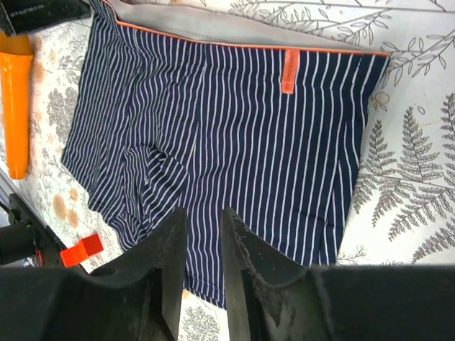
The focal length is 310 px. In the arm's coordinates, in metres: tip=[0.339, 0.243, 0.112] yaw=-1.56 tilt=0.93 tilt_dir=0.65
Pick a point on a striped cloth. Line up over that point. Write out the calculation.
Striped cloth: at (196, 137)
Spot straight below the gripper: (293, 180)
Gap right in the image ≈ -0.090 m
Gap up in the image ≈ 0.030 m
Image right, in the arm's axes = (cos(yaw), sin(yaw)) = (cos(-1.56), sin(-1.56)) = (0.011, -1.000)
Image up, in the arm's axes = (-sin(yaw), cos(yaw)) = (1.000, 0.011)
Move = gap right × image right + gap up × image up = -0.090 × (0.011, -1.000) + 0.030 × (1.000, 0.011) = (0.029, 0.090) m
New position = tip + move = (0.339, 0.243) + (0.029, 0.090) = (0.368, 0.333) m
Length of the move = √(0.029² + 0.090²) = 0.095 m
Lined up before moving (within 0.02 m)? 0.095 ≥ 0.02, so no
